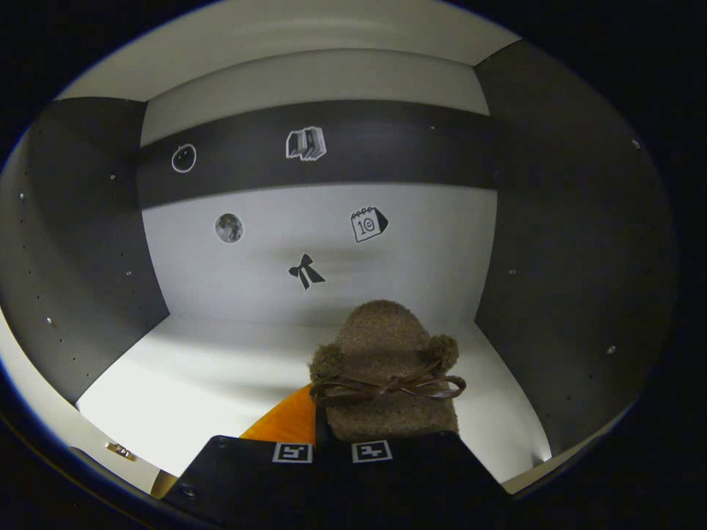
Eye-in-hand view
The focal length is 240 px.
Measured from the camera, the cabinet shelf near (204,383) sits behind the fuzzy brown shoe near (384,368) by 7.5 cm.
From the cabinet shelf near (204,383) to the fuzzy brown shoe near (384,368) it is 20.8 cm.
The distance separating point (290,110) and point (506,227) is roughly 29.9 cm.
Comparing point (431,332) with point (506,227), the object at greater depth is point (431,332).
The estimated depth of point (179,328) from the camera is 27.9 cm.
